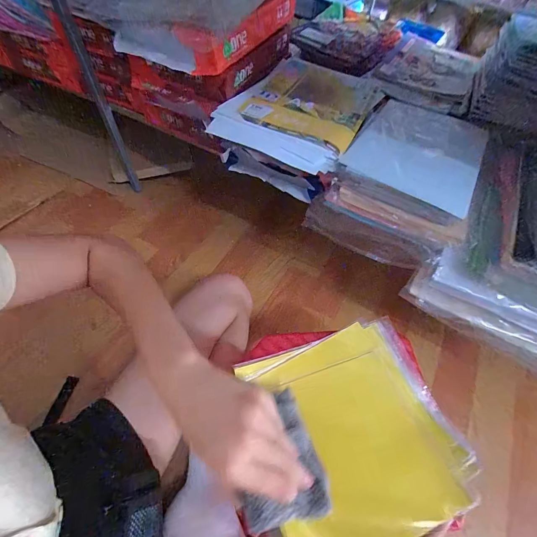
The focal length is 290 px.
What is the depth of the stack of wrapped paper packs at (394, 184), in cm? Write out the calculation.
Opposite edges: (422, 108), (372, 260)
Actual span: about 30.4 cm
Span in pixels = sqrt((422 - 372)^2 + (260 - 108)^2) = 160 px
Depth = focal length * actual span / span in pixels = 290 * 30.4 / 160 = 55.1 cm
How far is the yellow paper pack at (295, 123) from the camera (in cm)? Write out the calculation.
Opposite edges: (221, 104), (343, 153)
Actual span: about 24.5 cm
Span in pixels = sqrt((343 - 221)^2 + (153 - 104)^2) = 131 px
Depth = focal length * actual span / span in pixels = 290 * 24.5 / 131 = 54.2 cm
